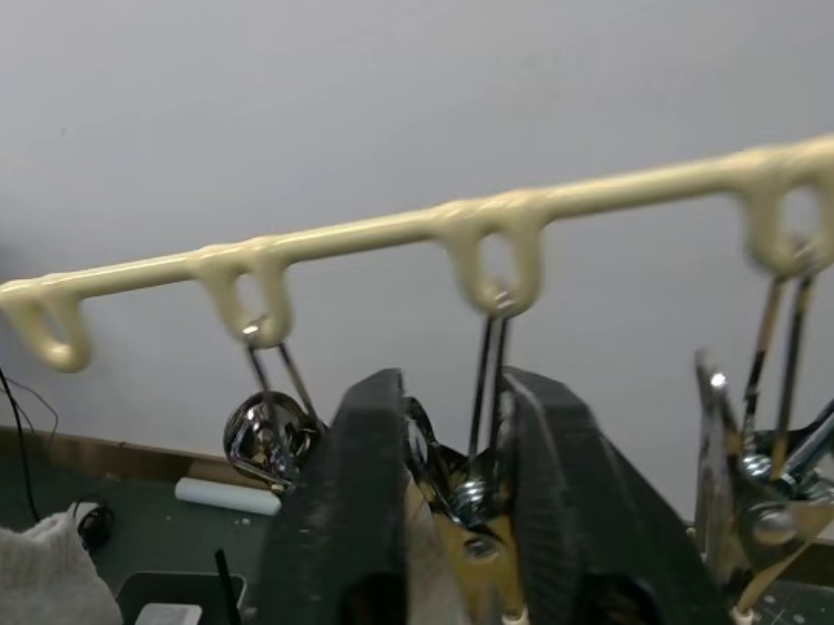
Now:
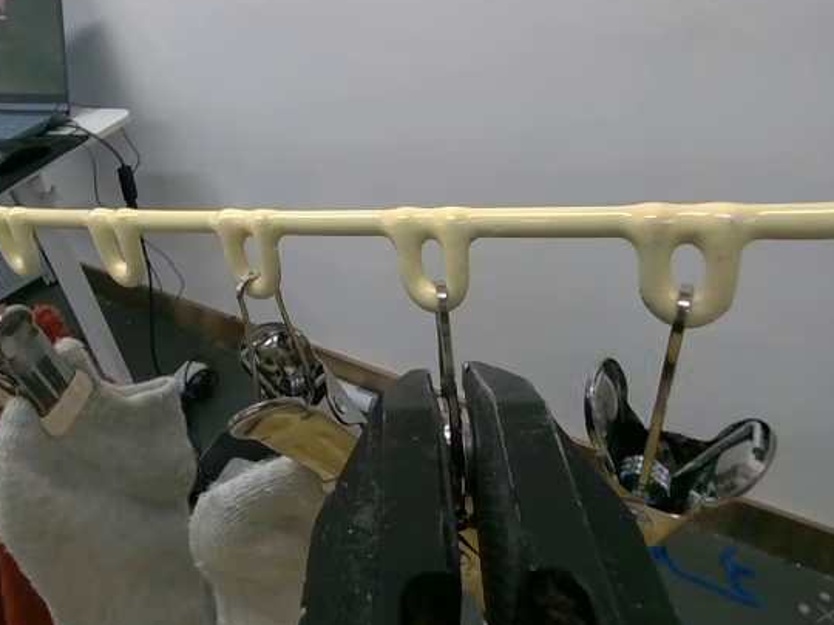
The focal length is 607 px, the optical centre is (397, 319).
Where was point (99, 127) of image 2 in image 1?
out of view
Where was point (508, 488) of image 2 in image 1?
on the gripper
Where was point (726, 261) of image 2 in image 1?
moved
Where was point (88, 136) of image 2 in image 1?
out of view
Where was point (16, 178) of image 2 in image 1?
out of view
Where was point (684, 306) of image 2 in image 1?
moved
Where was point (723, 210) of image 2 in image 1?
moved
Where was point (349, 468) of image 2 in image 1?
on the gripper
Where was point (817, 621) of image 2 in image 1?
out of view
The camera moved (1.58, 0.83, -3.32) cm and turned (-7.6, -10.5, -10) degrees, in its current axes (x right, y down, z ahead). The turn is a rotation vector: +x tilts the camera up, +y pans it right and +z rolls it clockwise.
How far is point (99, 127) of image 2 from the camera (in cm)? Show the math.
Same point in image 1: out of view, so can't triangulate
Depth ≈ 93.8 cm
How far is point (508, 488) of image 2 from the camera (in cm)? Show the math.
Same point in image 1: it moves with the camera, so can't triangulate
Depth ≈ 6.9 cm
